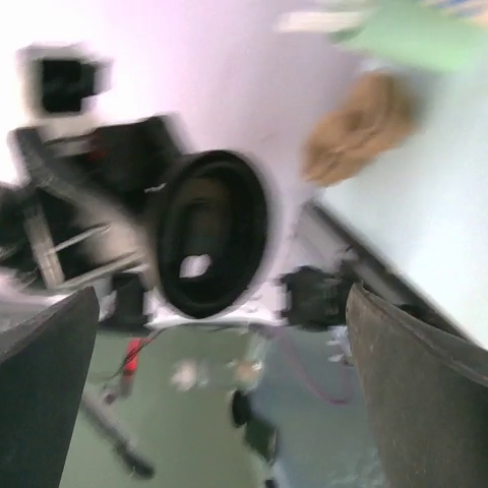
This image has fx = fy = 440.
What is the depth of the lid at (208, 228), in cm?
23.9
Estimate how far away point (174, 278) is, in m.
0.23
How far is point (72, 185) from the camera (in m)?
0.23
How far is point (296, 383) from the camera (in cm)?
85.3
